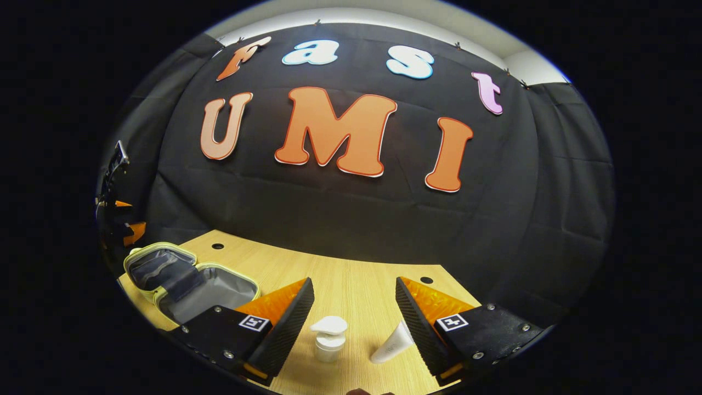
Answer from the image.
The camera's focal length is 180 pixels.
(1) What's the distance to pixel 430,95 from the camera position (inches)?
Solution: 19 in
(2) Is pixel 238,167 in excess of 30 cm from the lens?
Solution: yes
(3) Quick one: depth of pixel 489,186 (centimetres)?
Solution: 57 cm
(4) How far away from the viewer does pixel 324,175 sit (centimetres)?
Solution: 56 cm
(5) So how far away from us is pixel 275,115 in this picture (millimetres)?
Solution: 500 mm
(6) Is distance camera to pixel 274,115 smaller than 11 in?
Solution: no
